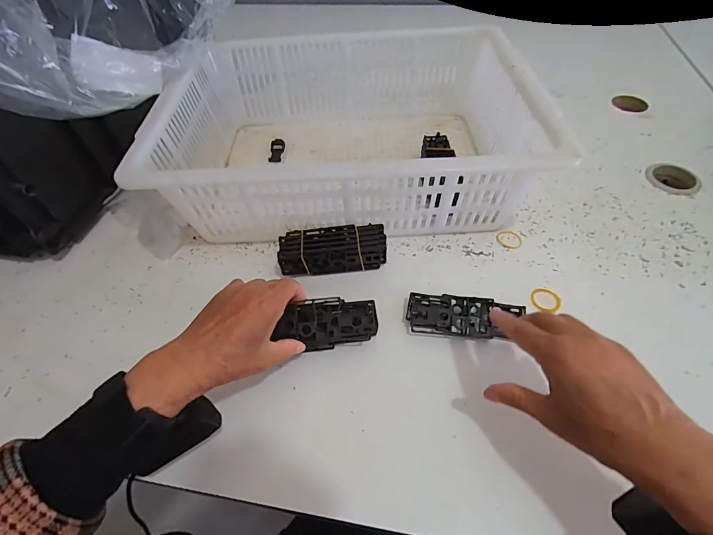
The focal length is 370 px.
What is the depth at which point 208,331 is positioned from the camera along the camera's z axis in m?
0.31

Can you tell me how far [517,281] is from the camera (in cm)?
45.2

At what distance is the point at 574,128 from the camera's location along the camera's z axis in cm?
64.1

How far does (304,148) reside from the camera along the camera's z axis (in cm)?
63.1

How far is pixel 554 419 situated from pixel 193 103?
0.59 m

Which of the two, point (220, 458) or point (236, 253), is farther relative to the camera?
point (236, 253)

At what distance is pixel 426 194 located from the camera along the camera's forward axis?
0.43 meters

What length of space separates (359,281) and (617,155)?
0.47 m

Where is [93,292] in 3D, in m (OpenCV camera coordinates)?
(-0.331, 0.031, 0.473)

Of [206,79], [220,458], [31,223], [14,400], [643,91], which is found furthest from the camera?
[643,91]

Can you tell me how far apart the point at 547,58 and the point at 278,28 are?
2.774 feet

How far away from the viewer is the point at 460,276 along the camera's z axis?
46.2cm

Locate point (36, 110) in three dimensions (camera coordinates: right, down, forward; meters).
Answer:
(-0.353, -0.174, 0.413)

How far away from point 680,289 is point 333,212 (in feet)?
1.36

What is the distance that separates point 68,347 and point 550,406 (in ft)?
1.62

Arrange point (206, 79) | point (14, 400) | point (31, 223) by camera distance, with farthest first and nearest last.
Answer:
point (206, 79) → point (31, 223) → point (14, 400)

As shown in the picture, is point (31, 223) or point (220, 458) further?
point (31, 223)

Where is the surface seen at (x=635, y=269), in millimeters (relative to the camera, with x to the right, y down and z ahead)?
(339, 3, 456)

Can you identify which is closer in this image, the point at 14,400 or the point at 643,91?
the point at 14,400

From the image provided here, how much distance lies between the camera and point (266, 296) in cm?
32.7

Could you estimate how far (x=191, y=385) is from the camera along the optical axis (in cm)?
28.1

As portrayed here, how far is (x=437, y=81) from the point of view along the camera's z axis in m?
0.66

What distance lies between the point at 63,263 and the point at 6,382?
0.568 feet
